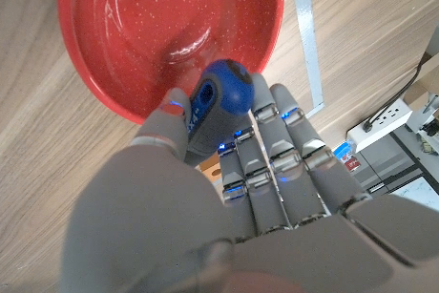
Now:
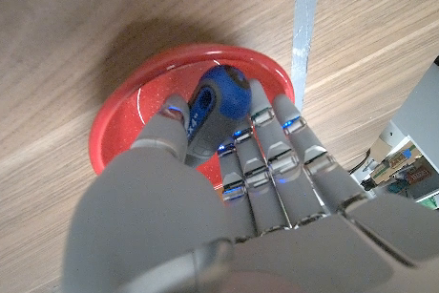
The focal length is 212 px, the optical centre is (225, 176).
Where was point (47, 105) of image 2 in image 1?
[38, 33]
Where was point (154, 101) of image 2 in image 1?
[136, 14]
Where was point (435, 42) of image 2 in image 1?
out of view
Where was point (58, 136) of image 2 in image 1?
[61, 73]
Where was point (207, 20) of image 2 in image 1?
out of view
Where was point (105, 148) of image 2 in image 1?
[87, 54]
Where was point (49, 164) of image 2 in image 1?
[63, 108]
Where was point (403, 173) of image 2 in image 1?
out of view
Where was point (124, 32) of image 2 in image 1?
out of view
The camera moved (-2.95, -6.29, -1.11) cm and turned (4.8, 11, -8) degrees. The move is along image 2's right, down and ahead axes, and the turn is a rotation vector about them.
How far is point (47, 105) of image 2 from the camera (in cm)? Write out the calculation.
In image 1: (38, 33)
Lens distortion: small, but non-square pixels can throw off triangulation
Depth by eye ≈ 15.6 cm
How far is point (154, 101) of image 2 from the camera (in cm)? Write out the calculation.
In image 1: (136, 14)
Lens distortion: small, but non-square pixels can throw off triangulation
Depth by eye ≈ 18.5 cm
